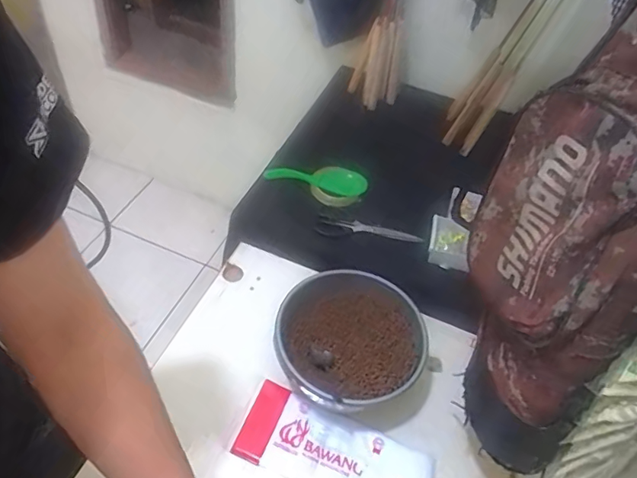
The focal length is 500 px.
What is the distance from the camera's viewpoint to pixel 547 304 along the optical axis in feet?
1.441

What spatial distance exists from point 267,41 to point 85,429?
44.14 inches

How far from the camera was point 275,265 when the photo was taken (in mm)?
862

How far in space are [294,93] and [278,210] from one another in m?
0.546

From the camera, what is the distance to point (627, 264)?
0.382 meters

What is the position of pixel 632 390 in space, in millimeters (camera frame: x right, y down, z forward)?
(200, 96, 334)

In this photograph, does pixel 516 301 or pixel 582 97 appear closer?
pixel 582 97

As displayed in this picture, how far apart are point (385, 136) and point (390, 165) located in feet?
0.253

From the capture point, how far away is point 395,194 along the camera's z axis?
4.124ft

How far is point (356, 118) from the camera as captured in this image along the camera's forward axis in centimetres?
129.2

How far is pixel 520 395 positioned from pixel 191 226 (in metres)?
1.388

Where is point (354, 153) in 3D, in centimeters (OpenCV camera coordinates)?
(9.4, -22.9, 133.9)

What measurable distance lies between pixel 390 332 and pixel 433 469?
177 millimetres

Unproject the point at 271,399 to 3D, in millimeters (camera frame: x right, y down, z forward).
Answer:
(-66, 220, 694)

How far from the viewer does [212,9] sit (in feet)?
5.078

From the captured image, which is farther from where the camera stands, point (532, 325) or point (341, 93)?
point (341, 93)

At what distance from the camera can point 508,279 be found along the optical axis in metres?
0.485

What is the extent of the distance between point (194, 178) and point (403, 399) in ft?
4.042

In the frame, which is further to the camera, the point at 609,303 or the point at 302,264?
the point at 302,264

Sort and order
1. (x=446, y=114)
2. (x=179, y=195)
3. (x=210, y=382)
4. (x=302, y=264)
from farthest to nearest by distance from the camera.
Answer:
(x=179, y=195), (x=446, y=114), (x=302, y=264), (x=210, y=382)

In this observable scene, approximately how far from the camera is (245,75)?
1.416 metres

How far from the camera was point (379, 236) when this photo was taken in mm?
918

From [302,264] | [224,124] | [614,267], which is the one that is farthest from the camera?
[224,124]
